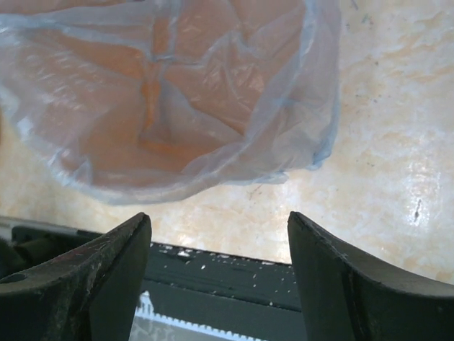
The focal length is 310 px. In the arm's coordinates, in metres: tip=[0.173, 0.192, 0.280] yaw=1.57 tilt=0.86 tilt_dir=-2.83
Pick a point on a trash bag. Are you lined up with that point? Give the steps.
Trash bag: pixel (166, 96)
Spot straight below the gripper: (292, 178)
Error right in the picture ≈ -0.101 m
Error up in the picture ≈ 0.085 m
Picture right, in the arm's axes = (cos(yaw), sin(yaw)) = (cos(1.57), sin(1.57)) = (0.001, 1.000)
Picture up, in the arm's axes = (-sin(yaw), cos(yaw)) = (-1.000, 0.001)
Move = error right × picture right + error up × picture up = -0.101 × (0.001, 1.000) + 0.085 × (-1.000, 0.001) = (-0.085, -0.101) m
Goal = tip + move = (0.173, 0.192) + (-0.085, -0.101) = (0.088, 0.091) m
Distance to move = √((-0.085)² + (-0.101)²) = 0.132 m
Lined up (within 0.02 m)? 0.132 ≥ 0.02, so no
